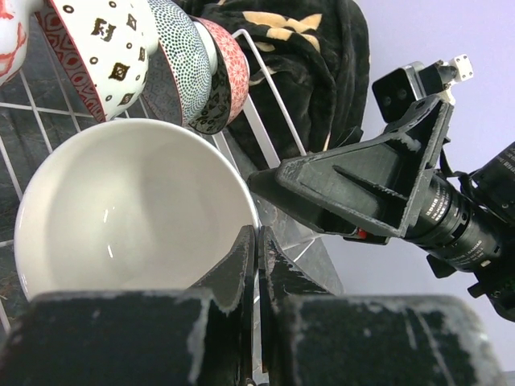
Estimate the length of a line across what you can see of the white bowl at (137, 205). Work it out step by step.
True span ≈ 10.4 cm
Opposite edges: (17, 213), (250, 197)
Span in pixels = sqrt((250 - 17)^2 + (213 - 197)^2) = 234 px
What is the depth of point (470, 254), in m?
0.25
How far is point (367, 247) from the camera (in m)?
0.73
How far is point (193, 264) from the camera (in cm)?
17.6
